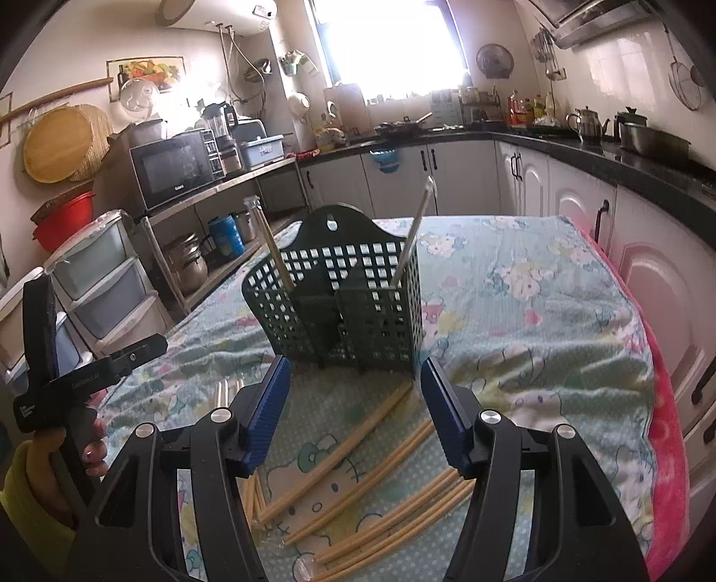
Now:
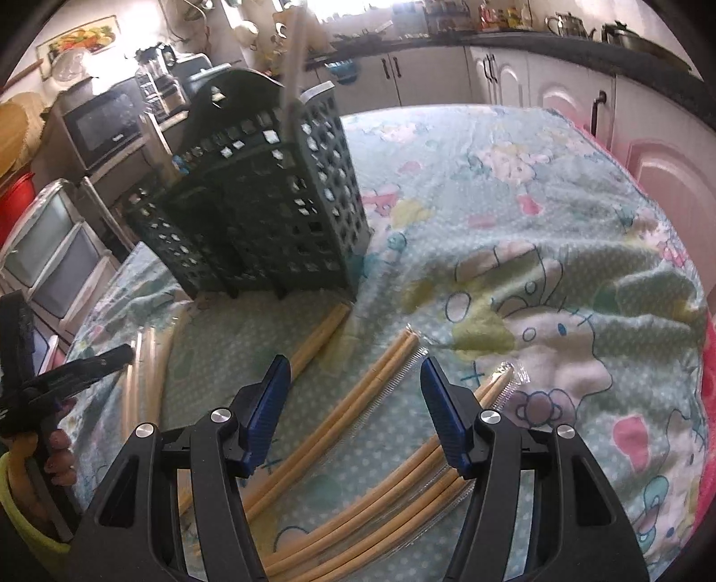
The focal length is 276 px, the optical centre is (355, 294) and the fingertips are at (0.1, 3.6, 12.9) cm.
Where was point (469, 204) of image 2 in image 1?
[490, 317]
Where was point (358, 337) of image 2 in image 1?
[418, 401]
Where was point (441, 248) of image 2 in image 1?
[470, 349]
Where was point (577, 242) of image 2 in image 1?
[558, 345]
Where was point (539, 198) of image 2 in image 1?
[539, 311]
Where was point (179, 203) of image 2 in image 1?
[303, 299]
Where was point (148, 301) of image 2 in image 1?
[236, 357]
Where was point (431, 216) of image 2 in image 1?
[464, 326]
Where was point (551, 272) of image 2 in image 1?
[537, 365]
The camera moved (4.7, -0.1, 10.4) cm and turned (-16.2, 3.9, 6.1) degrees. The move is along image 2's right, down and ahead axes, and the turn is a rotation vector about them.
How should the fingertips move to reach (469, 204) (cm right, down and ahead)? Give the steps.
Same point in image 1: (490, 317)
Lens distortion: too large to triangulate
Depth ≈ 21.1 cm
Right of the camera ≈ 9.7 cm
Down from the camera ≈ -7.6 cm
From the fingertips = (right, down, depth) - fingertips = (9.7, -7.6, 21.1) - (0.1, 3.6, 12.9) = (9.6, -11.2, 8.2) cm
Between the fingers? no
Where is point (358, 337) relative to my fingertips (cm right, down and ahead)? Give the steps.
Same point in image 1: (418, 401)
Lens distortion: too large to triangulate
Depth ≈ 15.7 cm
Right of the camera = (x - centre x) * depth / focal length = (358 - 355) * 15.7 / 276 = 0.2 cm
Down from the camera = (y - centre y) * depth / focal length = (337 - 294) * 15.7 / 276 = 2.4 cm
From the fingertips = (right, down, depth) - fingertips = (0.2, 2.4, 15.7) - (0.1, 3.6, 12.9) = (0.1, -1.2, 2.8) cm
Between the fingers? no
